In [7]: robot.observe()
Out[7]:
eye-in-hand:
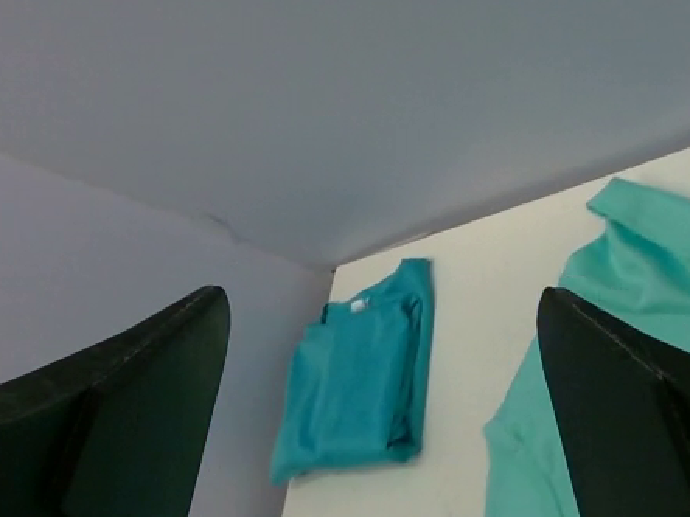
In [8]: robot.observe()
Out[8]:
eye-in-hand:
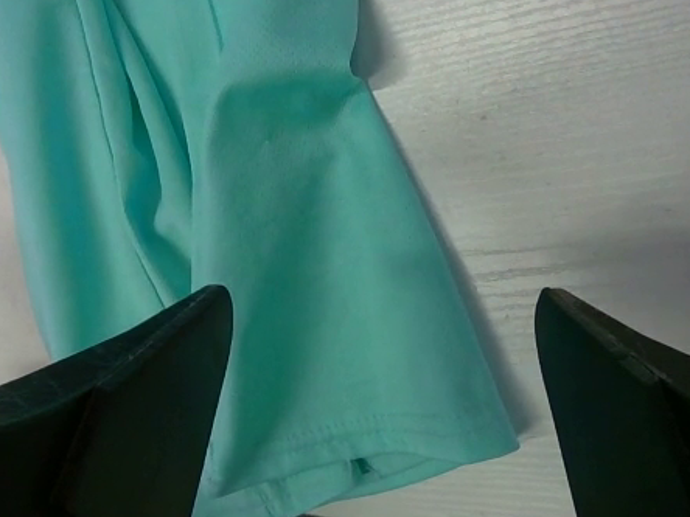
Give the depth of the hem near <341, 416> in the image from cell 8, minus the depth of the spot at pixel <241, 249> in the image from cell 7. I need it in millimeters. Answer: -574
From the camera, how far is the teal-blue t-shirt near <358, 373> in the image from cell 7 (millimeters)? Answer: 571
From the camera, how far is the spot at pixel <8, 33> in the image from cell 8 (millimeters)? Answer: 241
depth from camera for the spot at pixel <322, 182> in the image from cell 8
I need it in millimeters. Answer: 210
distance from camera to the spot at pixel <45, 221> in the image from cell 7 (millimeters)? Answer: 677
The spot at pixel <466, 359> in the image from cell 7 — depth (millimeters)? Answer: 497
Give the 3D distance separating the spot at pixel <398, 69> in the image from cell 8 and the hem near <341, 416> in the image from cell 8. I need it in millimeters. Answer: 121
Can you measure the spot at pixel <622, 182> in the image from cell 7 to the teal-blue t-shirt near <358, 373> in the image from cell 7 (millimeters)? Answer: 289
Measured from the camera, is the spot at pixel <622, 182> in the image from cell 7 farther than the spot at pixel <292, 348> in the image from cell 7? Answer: nope
